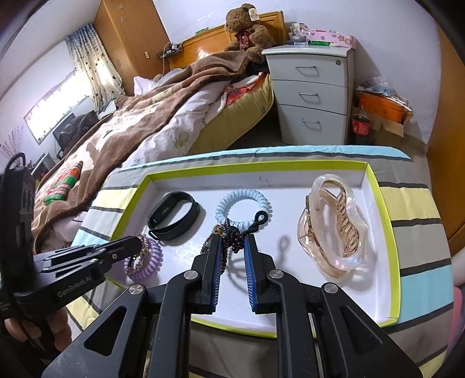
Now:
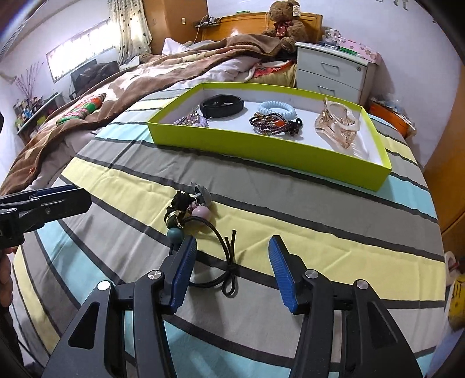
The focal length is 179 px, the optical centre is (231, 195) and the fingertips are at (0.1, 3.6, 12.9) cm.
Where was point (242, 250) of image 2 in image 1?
out of view
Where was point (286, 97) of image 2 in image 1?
[255, 176]
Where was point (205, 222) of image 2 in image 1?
out of view
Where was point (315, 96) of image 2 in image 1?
[293, 164]
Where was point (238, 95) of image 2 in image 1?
[194, 190]
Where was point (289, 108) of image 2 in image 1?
[259, 199]
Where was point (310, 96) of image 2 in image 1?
[288, 168]
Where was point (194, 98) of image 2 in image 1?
[146, 198]
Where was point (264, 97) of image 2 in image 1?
[228, 180]
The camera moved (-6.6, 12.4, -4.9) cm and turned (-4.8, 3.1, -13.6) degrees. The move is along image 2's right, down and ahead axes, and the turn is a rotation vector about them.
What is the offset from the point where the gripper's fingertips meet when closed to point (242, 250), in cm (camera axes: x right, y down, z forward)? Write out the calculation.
In image 1: out of view, so can't triangulate
Depth by eye ≈ 12.5 cm
Right of the camera ≈ 0.8 cm
Down from the camera ≈ 4.0 cm
From the fingertips = (right, down, depth) − fingertips = (0.8, 4.0, 12.5) − (0.1, 3.6, 12.9) = (0.7, 0.4, -0.4) cm
Between the fingers? yes
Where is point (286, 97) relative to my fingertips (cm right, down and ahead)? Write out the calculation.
In image 1: (255, 176)
Lens distortion: too large to triangulate
Depth by eye ≈ 24.5 cm
Right of the camera ≈ 8.8 cm
Down from the camera ≈ -15.6 cm
From the fingertips = (right, down, depth) − fingertips = (8.8, -15.6, 24.5) − (0.1, 3.6, 12.9) = (8.7, -19.2, 11.6) cm
Between the fingers? no
